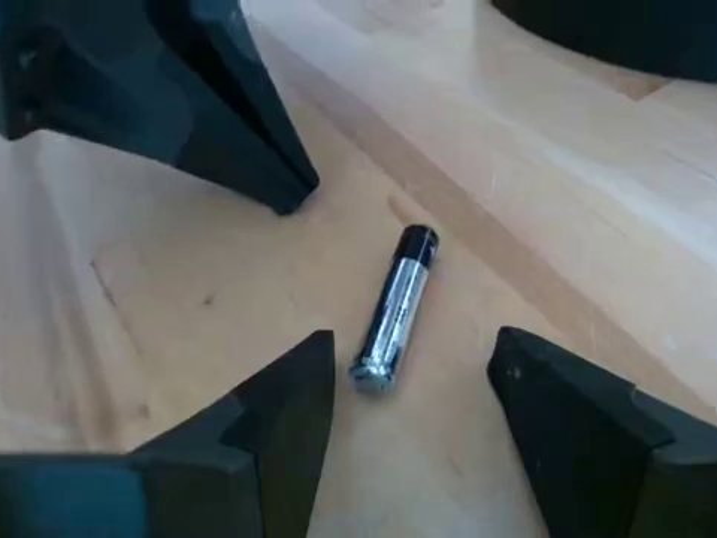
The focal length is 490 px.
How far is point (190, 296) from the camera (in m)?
0.13
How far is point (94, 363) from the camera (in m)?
0.12
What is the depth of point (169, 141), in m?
0.13
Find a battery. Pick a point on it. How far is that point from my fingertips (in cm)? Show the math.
Where the fingertips would meet: pixel (426, 353), depth ≈ 10.9 cm
Battery: pixel (399, 308), depth ≈ 11.1 cm
Ahead = object depth − fingertip depth = 11.1 − 10.9 = 0.2 cm
Right of the fingertips ≈ -0.6 cm
Down from the fingertips ≈ -1.0 cm
Total distance = √(ahead² + right² + down²) = √(0.2² + (-0.6)² + (-1.0)²) = 1.2 cm
